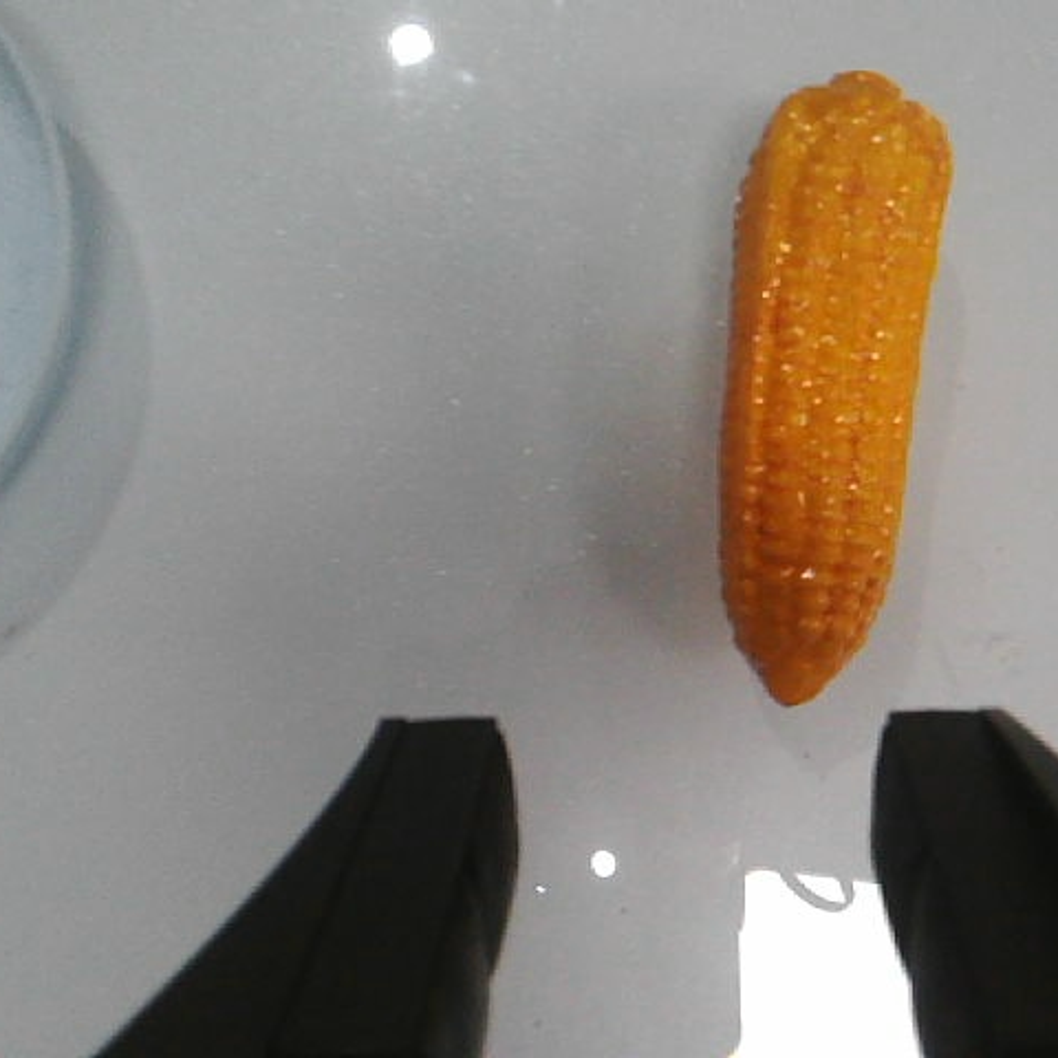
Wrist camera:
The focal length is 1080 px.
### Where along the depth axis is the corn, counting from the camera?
22.6 centimetres.

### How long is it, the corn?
13.5 centimetres.

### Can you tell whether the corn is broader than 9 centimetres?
Nope.

